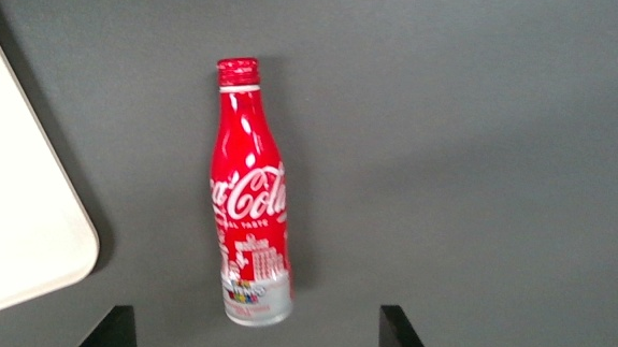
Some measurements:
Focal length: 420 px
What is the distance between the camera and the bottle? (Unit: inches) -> 10.5
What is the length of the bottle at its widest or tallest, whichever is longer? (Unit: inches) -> 7.3
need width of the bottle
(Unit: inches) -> 1.9
